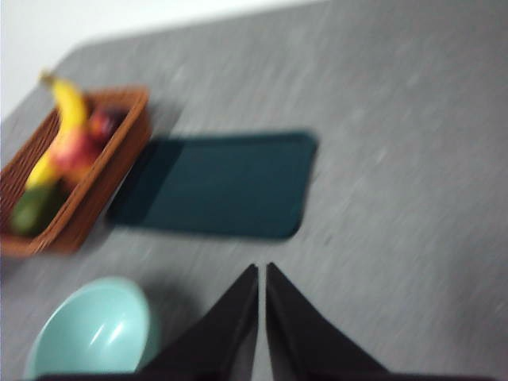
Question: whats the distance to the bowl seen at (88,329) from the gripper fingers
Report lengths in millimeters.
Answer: ~314 millimeters

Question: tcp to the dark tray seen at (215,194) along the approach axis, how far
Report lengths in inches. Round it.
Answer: ~12 inches

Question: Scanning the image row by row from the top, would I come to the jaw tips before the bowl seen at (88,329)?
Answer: yes

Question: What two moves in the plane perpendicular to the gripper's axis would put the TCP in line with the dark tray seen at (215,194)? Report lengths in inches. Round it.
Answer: left: 2 inches / down: 4 inches

